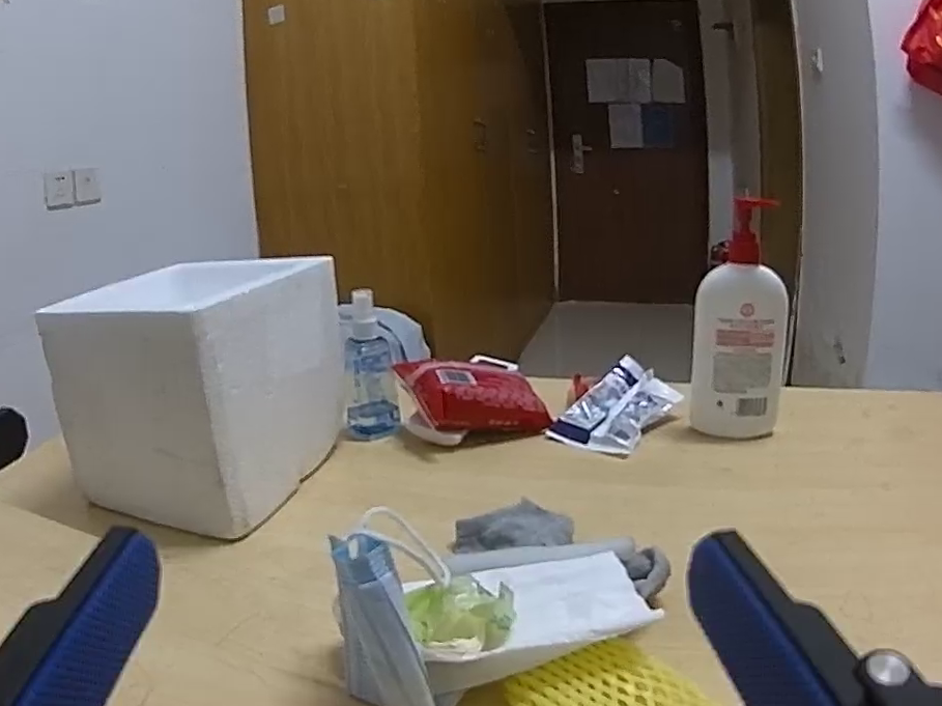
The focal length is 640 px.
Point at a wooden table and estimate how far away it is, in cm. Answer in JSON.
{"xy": [885, 525], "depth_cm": 33.5}
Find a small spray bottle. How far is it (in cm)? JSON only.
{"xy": [369, 370], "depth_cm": 54.7}
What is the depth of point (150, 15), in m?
1.44
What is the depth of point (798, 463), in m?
0.44
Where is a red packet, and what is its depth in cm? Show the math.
Location: (472, 395)
Edges: (412, 396), (538, 396)
Apparent size = 538 - 412 = 126 px
Physical size ≈ 10.8 cm
Depth = focal length × physical size / apparent size = 640 × 10.8 / 126 = 54.9 cm
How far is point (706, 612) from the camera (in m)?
0.10
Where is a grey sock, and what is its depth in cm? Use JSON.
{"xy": [513, 525], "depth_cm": 37.3}
